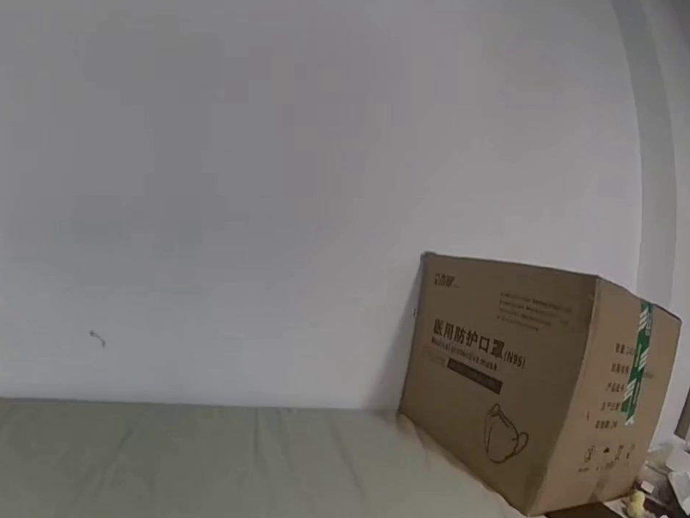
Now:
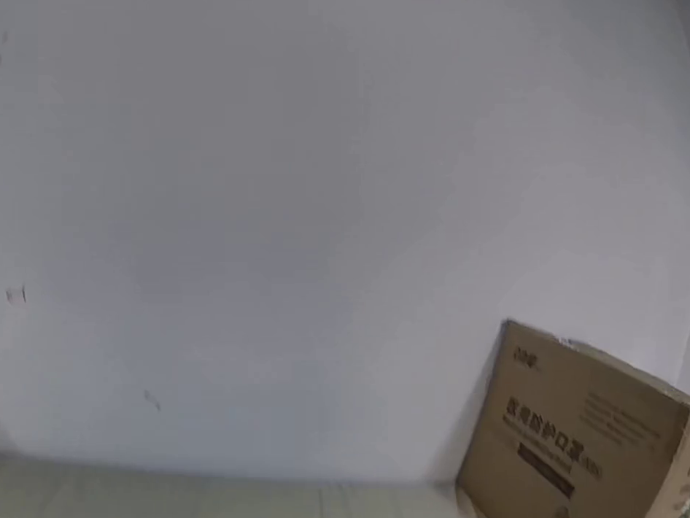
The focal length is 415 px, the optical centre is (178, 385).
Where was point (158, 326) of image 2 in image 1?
[99, 269]
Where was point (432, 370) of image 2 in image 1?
[355, 299]
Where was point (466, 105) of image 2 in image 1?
[364, 66]
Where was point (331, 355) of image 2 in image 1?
[255, 288]
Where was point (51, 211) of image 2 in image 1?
[7, 180]
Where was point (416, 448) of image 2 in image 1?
[351, 376]
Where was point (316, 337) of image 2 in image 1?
[239, 272]
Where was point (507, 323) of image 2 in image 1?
[425, 255]
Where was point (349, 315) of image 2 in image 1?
[268, 251]
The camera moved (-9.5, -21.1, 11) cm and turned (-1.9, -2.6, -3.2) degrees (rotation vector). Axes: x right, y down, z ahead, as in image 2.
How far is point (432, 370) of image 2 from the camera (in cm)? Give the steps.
Same point in image 1: (355, 299)
Lens distortion: too large to triangulate
Depth by eye ≈ 95.7 cm
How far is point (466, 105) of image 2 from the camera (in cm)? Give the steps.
Same point in image 1: (364, 66)
Lens distortion: too large to triangulate
Depth by eye ≈ 70.1 cm
